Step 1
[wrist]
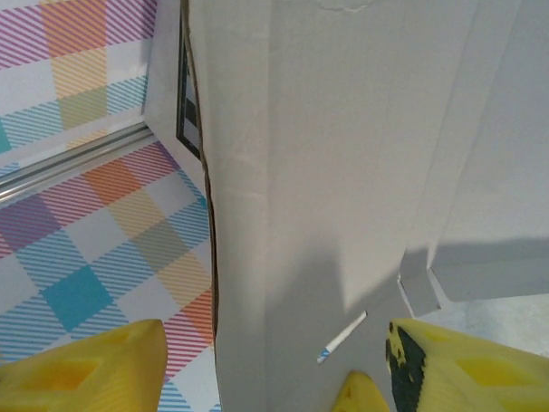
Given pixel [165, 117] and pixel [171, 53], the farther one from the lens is pixel [165, 117].
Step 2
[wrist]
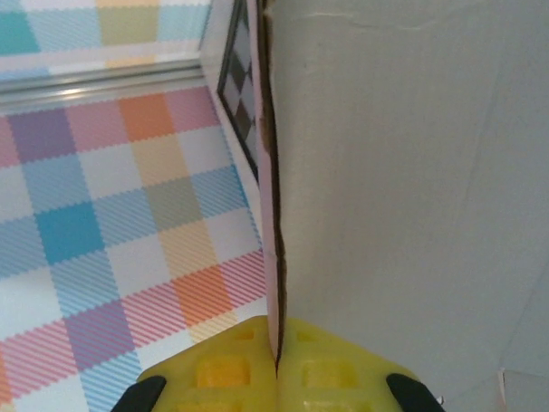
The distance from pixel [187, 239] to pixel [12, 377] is 327 mm.
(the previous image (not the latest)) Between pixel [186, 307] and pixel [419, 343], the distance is 678 mm.
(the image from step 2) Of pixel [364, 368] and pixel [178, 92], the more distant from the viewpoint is pixel [178, 92].
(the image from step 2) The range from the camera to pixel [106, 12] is 500 mm.
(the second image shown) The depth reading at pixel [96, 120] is 633 mm.
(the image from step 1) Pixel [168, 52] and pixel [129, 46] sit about 72 mm from each other.
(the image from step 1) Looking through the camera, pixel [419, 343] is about 75 mm away.
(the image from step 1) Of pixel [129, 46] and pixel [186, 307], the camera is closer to pixel [129, 46].
